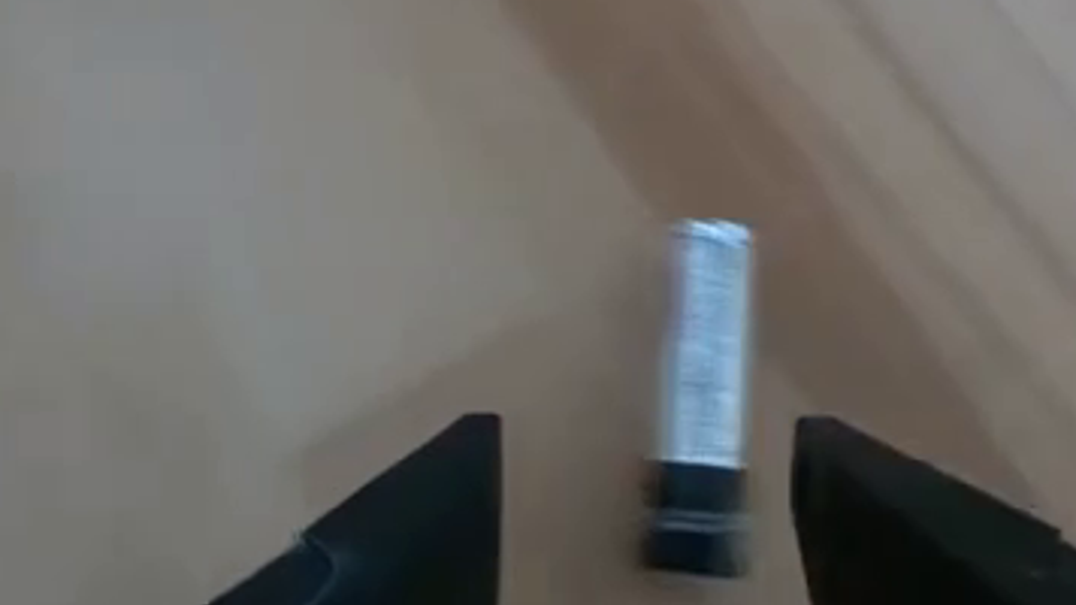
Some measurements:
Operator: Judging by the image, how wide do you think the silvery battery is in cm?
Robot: 1.3 centimetres
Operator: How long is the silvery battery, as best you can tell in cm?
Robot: 5.1 centimetres
